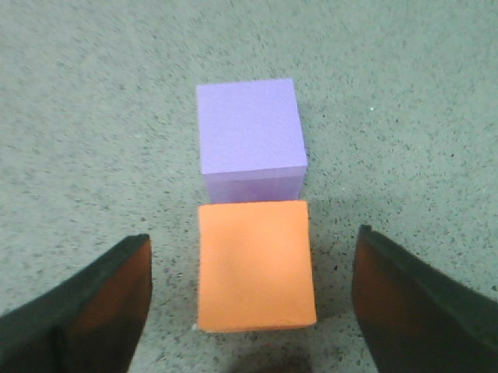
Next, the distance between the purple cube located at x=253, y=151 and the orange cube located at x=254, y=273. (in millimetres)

~68 millimetres

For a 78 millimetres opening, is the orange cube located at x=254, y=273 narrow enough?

yes

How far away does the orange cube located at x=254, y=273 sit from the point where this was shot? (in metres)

~0.192 metres

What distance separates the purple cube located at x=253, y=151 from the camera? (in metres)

~0.219 metres

